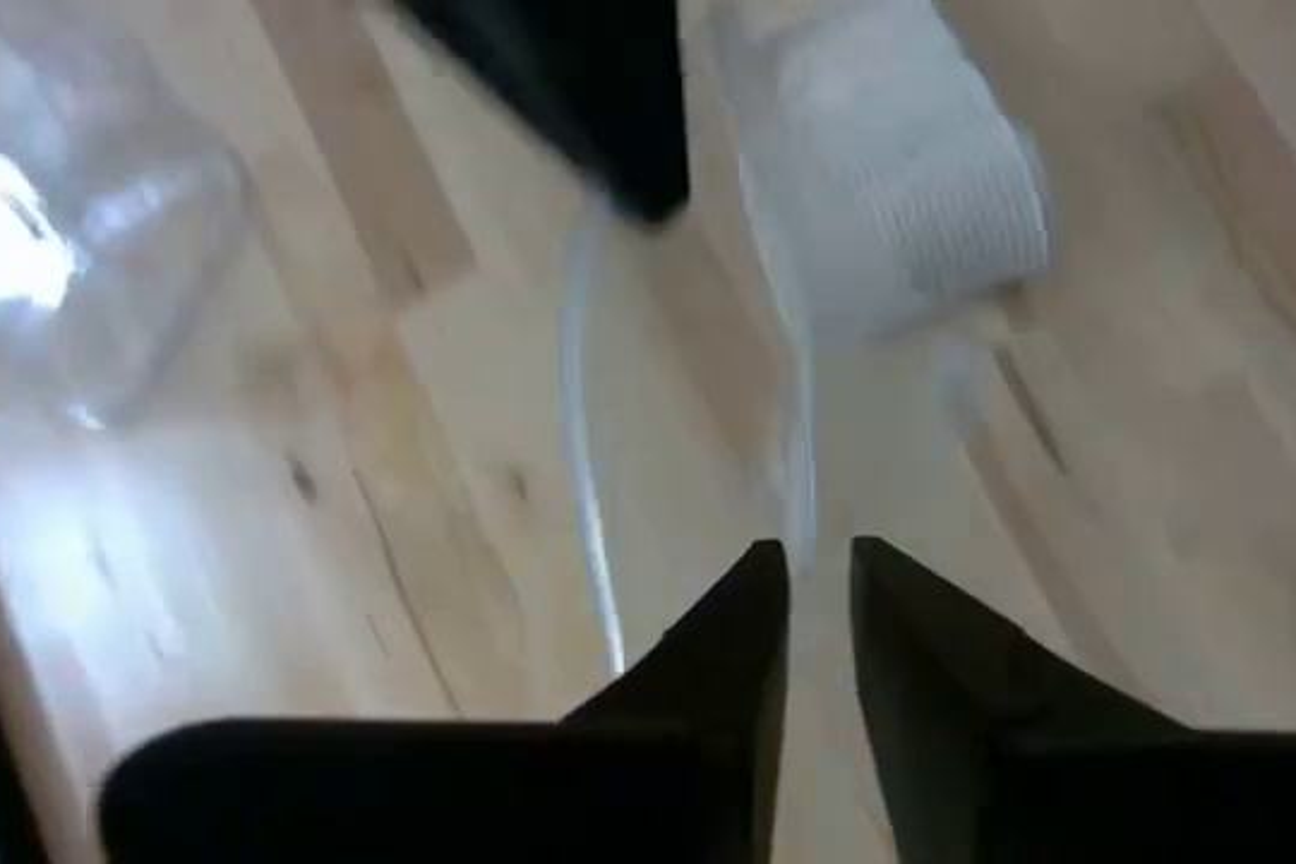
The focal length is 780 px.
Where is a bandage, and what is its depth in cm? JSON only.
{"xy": [908, 181], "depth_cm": 23.3}
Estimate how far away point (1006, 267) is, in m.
0.238
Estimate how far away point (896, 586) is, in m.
0.089
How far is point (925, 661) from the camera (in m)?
0.076
